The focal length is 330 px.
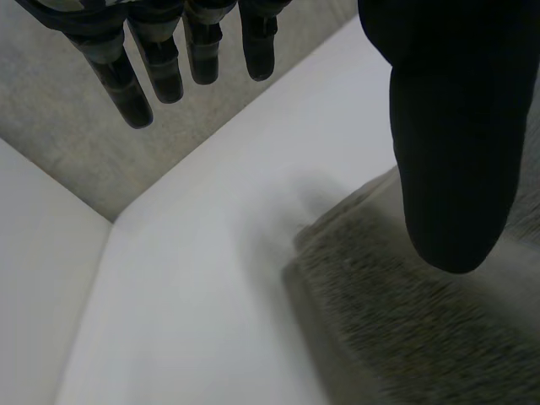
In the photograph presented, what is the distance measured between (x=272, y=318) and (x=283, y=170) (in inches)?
6.78

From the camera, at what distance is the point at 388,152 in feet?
0.835

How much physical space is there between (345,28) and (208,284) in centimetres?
49.5

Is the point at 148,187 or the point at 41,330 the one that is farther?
the point at 148,187

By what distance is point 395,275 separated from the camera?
176mm

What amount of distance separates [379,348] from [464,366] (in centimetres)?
3.6

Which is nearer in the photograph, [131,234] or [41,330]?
[41,330]

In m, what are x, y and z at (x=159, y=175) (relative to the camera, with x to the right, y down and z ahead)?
(-0.206, -0.056, 0.611)

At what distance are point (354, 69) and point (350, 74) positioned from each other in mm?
12

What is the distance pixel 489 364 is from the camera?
0.411 ft

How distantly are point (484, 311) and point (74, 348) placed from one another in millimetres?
399

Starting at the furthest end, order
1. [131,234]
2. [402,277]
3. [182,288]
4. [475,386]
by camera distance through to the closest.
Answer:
[131,234] → [182,288] → [402,277] → [475,386]

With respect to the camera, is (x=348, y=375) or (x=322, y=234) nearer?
(x=348, y=375)

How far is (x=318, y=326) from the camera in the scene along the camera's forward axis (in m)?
0.184

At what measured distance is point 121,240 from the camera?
51.2cm

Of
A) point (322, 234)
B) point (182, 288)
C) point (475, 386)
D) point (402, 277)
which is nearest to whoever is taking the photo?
point (475, 386)

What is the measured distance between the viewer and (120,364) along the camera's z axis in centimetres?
28.4

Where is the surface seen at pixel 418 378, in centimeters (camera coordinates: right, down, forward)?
(6.1, 7.2, 13.6)

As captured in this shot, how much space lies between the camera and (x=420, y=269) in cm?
16.9

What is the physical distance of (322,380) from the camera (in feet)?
0.526

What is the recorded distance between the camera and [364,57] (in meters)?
0.421

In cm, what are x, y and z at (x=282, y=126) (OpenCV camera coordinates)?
(1.5, -10.1, 42.5)

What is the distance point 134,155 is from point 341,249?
48.5 cm
